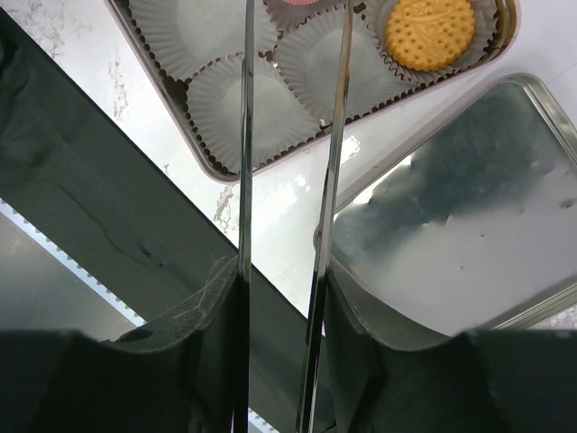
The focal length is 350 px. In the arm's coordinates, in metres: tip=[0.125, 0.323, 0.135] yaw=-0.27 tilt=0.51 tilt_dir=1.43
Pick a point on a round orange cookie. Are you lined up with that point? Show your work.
Round orange cookie: pixel (429, 32)
Where the gripper would land: (294, 185)
Offset right in the picture ≈ 0.077 m
Offset up in the picture ≈ 0.099 m
Picture right, in the arm's axes = (cos(yaw), sin(yaw)) = (cos(-0.27), sin(-0.27)) = (0.964, -0.267)
Picture up, in the arm's axes = (-sin(yaw), cos(yaw)) = (0.267, 0.964)
Move = offset right · picture right + offset up · picture up = 0.077 · (0.964, -0.267) + 0.099 · (0.267, 0.964) = (0.101, 0.075) m
Target = tip + move = (0.125, 0.323) + (0.101, 0.075) = (0.226, 0.398) m
Length of the move = √(0.101² + 0.075²) = 0.126 m
Lined up (within 0.02 m)? 0.126 ≥ 0.02, so no
